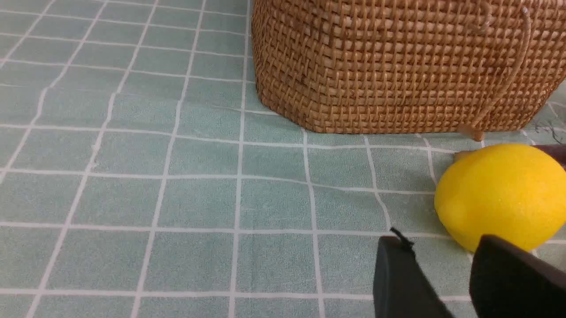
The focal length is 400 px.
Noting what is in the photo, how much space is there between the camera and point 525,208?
0.213 meters

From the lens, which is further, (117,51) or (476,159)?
(117,51)

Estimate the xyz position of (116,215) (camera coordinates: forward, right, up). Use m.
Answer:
(0.231, -0.097, -0.030)

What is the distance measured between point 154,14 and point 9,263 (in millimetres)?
282

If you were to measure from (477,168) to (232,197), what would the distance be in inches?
5.76

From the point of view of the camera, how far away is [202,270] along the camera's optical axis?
21.4 cm

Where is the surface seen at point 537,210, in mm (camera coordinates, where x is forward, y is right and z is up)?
(212, 133, -25)

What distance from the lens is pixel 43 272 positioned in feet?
0.662

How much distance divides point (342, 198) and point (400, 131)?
0.092 metres

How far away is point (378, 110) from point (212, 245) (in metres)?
0.158

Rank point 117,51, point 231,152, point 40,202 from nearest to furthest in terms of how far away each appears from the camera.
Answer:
point 40,202 < point 231,152 < point 117,51

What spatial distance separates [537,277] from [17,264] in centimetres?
22.5

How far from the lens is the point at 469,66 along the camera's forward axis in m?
0.283

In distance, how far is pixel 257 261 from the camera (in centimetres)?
22.2

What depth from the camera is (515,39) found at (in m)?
0.271

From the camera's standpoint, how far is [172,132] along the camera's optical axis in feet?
0.936

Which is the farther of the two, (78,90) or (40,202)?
(78,90)

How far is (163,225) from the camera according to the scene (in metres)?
0.230

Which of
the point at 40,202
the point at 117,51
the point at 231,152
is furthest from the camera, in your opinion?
the point at 117,51

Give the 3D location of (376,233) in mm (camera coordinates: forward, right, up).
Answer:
(247, 56, -43)

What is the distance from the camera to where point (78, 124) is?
0.910 feet

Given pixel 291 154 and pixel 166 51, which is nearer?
pixel 291 154

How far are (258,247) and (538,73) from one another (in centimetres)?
24.3
